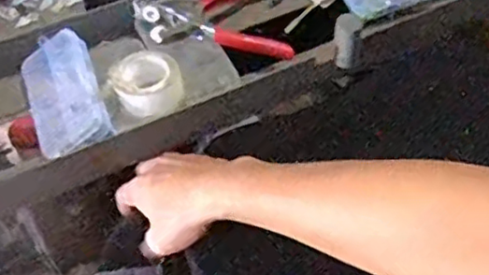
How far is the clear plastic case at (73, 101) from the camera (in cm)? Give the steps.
Endpoints: (43, 38), (80, 149)
Actual span ≈ 11.3 cm
Span in pixels = √((80 − 43)² + (149 − 38)²) = 117 px
Focal length ≈ 640 px
Distance from the camera = focal length × actual span / span in pixels = 640 × 11.3 / 117 = 61.8 cm
